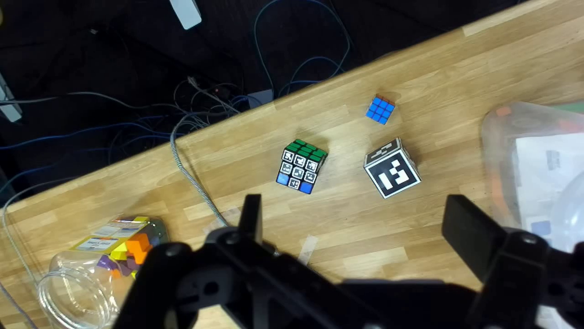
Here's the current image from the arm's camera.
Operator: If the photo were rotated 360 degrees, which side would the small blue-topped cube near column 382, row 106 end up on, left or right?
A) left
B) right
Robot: B
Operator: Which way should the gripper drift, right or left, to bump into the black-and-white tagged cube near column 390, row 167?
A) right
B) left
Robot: A
